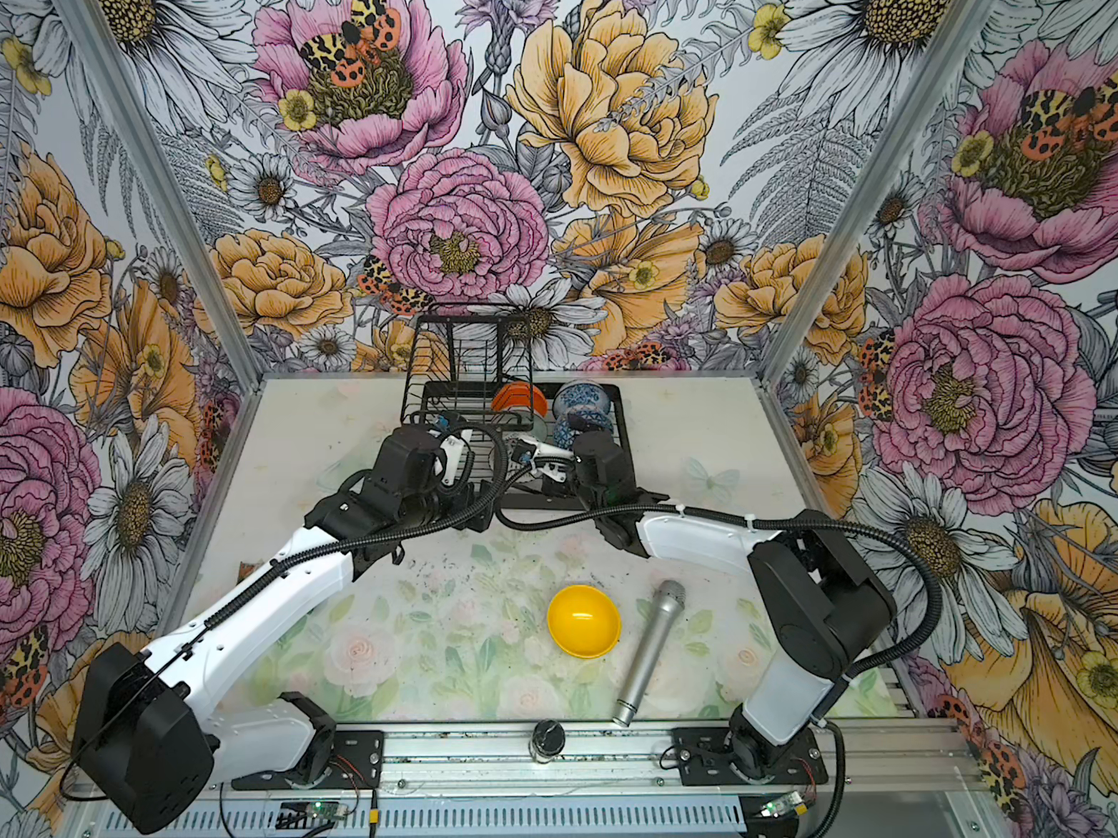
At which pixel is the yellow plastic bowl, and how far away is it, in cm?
(582, 621), 86.5 cm
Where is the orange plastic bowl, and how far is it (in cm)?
(535, 398), 108.8 cm
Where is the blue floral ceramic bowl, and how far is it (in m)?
(579, 392), 1.131 m
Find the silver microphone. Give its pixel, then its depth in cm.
(670, 597), 86.5 cm
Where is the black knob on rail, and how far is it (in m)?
(548, 736), 0.685 m
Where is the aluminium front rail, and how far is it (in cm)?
(498, 782), 74.6 cm
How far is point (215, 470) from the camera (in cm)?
112.7
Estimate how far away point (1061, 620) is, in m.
0.65
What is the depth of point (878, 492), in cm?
94.2
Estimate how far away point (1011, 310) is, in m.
0.70
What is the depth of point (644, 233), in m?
1.02
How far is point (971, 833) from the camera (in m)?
0.71
